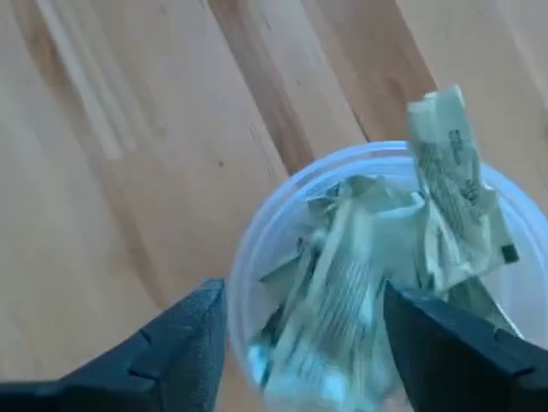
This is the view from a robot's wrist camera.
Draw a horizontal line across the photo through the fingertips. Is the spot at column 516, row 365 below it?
Yes
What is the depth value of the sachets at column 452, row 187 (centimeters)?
~12.1 cm
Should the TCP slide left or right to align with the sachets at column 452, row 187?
Right
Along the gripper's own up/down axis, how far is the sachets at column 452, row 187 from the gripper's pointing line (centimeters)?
Up: 2.4 cm
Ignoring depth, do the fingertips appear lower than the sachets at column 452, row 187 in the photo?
Yes
